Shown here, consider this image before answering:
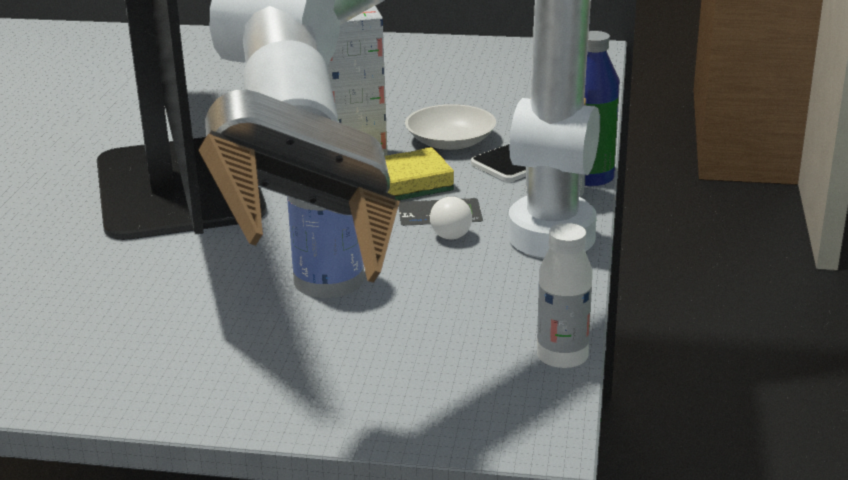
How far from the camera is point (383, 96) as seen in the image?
1388mm

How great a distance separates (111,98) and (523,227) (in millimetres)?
665

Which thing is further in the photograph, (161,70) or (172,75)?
(161,70)

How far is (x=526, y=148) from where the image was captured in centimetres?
120.2

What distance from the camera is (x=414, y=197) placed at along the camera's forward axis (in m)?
1.37

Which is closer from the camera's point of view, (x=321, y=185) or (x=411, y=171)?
(x=321, y=185)

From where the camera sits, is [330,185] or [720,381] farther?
[720,381]

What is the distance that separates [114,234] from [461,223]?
13.98 inches

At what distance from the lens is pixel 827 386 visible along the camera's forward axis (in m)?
2.11

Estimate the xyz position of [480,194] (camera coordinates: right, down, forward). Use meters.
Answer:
(0.061, -0.049, 1.372)

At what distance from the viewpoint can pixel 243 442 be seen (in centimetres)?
99.5

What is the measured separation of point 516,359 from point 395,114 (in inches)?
22.03

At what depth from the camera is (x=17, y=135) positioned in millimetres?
1537

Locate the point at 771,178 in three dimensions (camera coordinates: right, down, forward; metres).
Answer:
(0.762, -0.135, 2.775)

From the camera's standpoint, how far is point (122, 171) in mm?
1417

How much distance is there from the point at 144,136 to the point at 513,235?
40.5cm

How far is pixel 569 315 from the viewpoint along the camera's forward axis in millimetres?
1052
